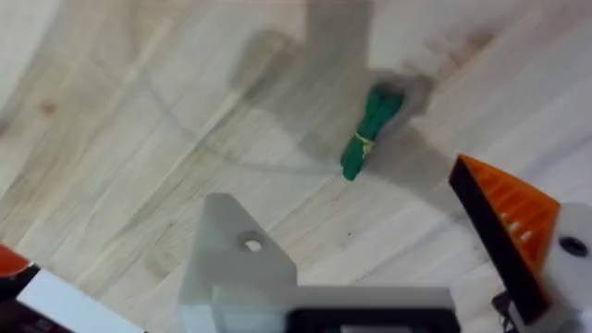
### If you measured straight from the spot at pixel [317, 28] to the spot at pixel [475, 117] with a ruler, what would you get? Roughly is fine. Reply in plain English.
The spot at pixel [475, 117] lies at a distance from the spot at pixel [317, 28] of about 189mm.

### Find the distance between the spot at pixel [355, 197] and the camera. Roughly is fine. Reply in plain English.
The z-distance from the camera to the spot at pixel [355, 197] is 398mm.

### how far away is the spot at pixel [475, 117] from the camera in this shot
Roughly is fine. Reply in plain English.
The camera sees the spot at pixel [475, 117] at a depth of 354mm.

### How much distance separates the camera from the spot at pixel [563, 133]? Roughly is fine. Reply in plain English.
The camera is separated from the spot at pixel [563, 133] by 354mm.

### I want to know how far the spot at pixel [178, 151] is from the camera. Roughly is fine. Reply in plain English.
The distance from the camera to the spot at pixel [178, 151] is 393mm.

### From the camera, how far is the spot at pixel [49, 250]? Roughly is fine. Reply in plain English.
Measured from the camera, the spot at pixel [49, 250] is 462mm away.

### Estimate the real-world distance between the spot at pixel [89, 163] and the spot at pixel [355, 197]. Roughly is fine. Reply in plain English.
Measured in 3D, the distance from the spot at pixel [89, 163] to the spot at pixel [355, 197] is 323mm.

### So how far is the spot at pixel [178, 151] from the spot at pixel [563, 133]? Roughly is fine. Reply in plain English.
As the crow flies, the spot at pixel [178, 151] to the spot at pixel [563, 133] is 420mm.

